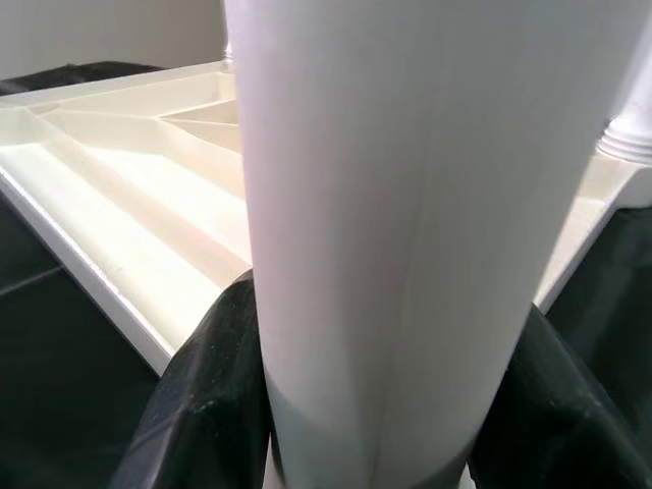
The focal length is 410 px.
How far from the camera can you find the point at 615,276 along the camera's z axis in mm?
182

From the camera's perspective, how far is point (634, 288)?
0.18 meters

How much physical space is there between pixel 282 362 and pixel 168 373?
0.02 meters

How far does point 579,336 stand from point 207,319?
146mm

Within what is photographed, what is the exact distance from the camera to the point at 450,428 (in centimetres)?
5.7

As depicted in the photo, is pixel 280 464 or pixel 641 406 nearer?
pixel 280 464

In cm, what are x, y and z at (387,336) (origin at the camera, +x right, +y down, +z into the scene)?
(0.8, 1.2, 5.1)

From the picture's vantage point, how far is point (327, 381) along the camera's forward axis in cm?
5.5

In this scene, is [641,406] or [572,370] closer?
[572,370]

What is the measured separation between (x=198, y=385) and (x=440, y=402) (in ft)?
0.11

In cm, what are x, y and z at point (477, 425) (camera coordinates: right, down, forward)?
(2.2, 2.8, 6.0)

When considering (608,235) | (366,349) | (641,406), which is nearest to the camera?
(366,349)

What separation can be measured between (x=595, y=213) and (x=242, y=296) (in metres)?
0.23

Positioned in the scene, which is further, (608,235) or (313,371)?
(608,235)

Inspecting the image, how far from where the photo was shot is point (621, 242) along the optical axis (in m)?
0.20

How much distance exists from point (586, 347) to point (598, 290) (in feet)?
0.13

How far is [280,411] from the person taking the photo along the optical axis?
62 millimetres

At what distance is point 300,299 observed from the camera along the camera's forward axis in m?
0.05

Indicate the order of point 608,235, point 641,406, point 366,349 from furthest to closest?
point 608,235, point 641,406, point 366,349

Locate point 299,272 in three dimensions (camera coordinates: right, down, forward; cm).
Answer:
(-0.3, 0.4, 5.2)

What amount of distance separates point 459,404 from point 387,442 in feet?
0.04

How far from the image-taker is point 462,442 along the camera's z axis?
6.0 cm

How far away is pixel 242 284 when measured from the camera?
0.07m
